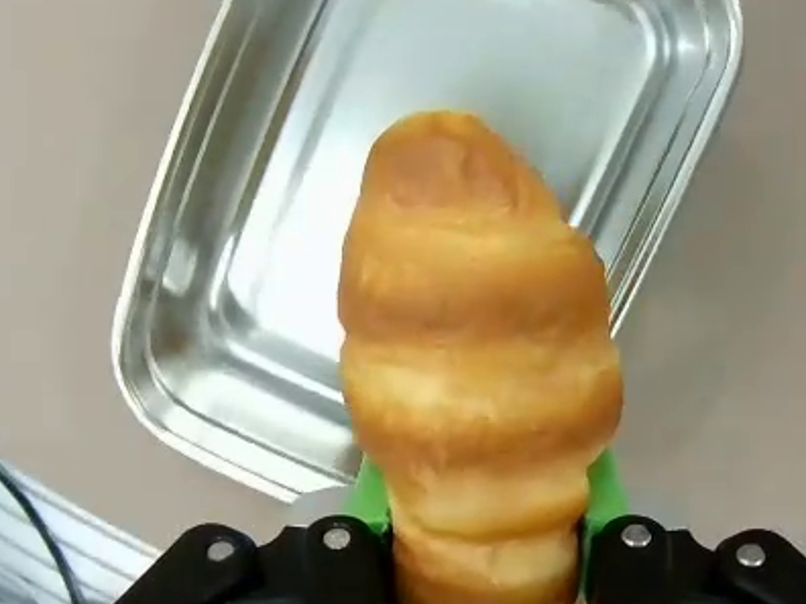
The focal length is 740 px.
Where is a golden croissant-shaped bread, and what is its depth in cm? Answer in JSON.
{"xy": [479, 356], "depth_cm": 10.2}
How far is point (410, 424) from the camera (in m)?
0.100
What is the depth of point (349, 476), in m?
0.217
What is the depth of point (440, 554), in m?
0.102
